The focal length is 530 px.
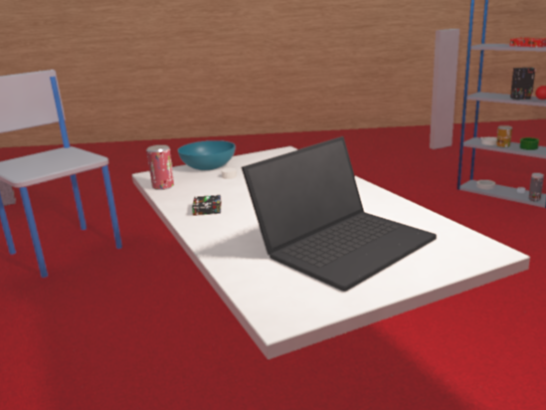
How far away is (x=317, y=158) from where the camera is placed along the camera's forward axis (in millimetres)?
1223

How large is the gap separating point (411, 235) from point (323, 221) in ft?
0.649

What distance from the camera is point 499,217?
2.753 m

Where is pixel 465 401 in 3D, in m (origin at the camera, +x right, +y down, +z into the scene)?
(0.563, 0.574, 1.526)

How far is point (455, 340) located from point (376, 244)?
34.46 inches

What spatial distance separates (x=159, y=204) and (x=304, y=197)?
0.475m

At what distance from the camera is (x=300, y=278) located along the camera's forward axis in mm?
1030

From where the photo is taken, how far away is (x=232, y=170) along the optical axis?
1647mm

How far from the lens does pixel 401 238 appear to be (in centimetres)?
114.4

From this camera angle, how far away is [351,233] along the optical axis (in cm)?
118.1

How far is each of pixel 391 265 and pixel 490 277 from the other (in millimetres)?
192

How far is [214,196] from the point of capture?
142.6cm

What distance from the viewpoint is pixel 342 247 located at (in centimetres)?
111.7

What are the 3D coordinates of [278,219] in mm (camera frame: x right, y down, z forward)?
(13, 31, 1135)

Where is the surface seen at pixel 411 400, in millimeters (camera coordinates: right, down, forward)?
(408, 576, 1545)

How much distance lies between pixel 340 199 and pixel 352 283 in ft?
1.043

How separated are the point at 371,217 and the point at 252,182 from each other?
0.330m

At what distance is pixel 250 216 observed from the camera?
4.414 ft
